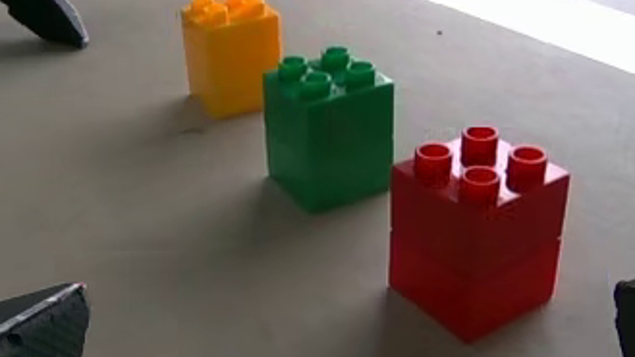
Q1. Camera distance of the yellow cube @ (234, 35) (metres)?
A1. 0.284 metres from the camera.

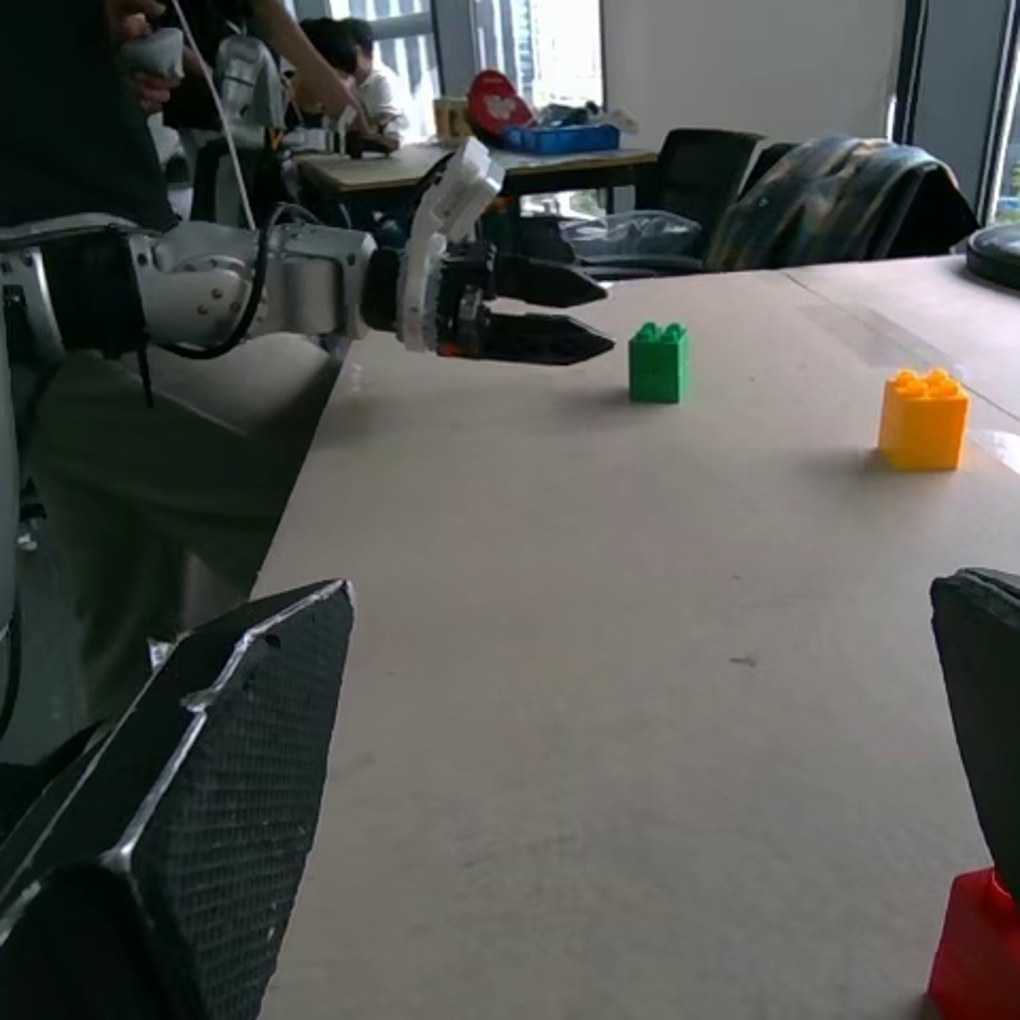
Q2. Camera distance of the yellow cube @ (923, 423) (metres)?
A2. 0.389 metres from the camera.

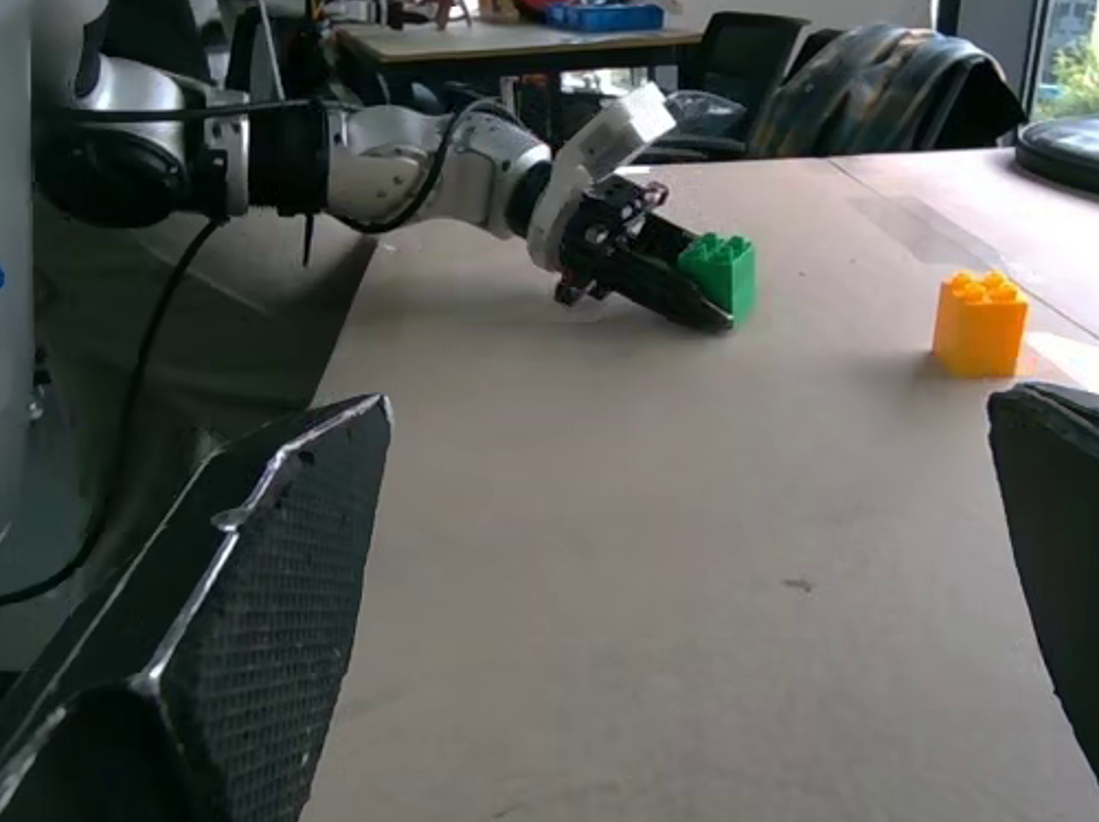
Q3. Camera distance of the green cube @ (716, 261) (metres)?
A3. 0.455 metres from the camera.

